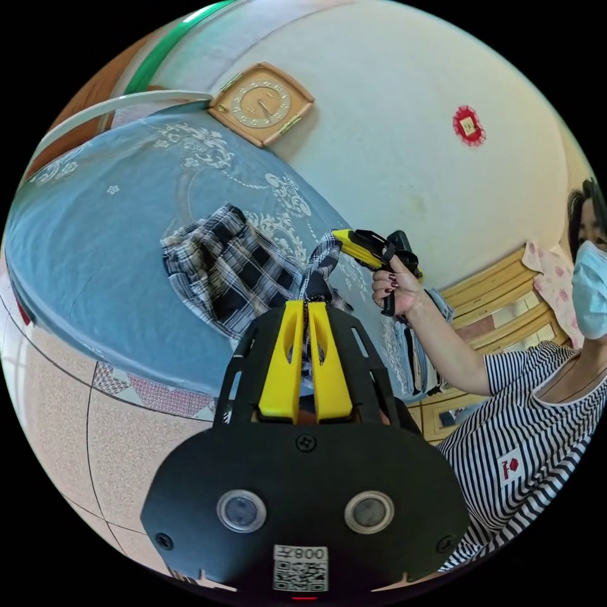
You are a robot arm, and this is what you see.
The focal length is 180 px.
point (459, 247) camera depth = 115.7 cm
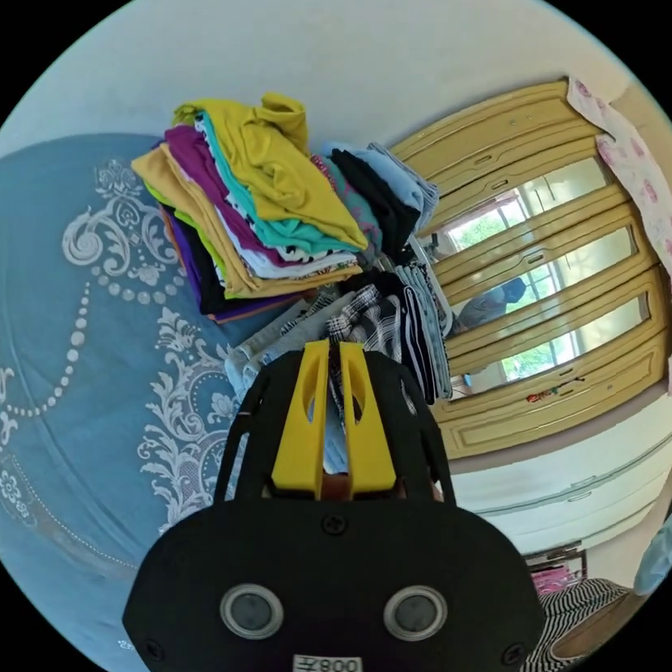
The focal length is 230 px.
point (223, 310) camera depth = 31.1 cm
